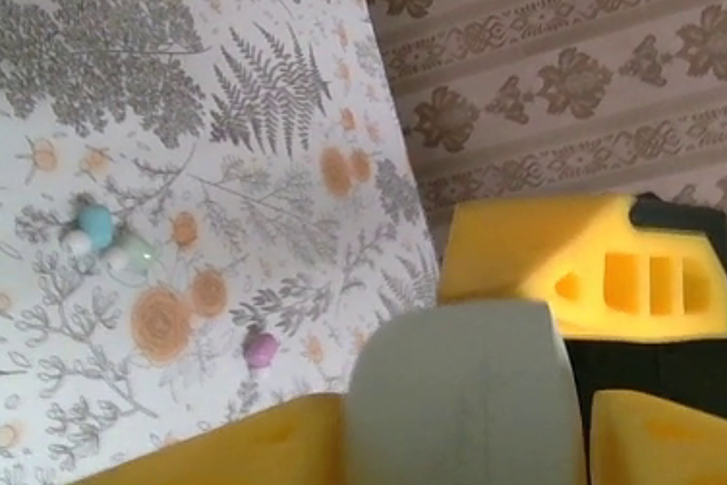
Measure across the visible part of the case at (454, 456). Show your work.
Actual size ≈ 2.7 cm
Edges: (345, 456), (582, 456)
Size in the image = 582 − 345 = 237 px
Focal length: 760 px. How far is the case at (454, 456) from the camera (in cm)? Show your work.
Depth = focal length × actual size / size in the image = 760 × 2.7 / 237 = 8.7 cm
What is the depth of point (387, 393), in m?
0.088
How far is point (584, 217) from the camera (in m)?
0.127
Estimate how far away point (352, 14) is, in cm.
67.8
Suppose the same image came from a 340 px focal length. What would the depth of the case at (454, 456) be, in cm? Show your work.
Depth = focal length × actual size / size in the image = 340 × 2.7 / 237 = 3.9 cm
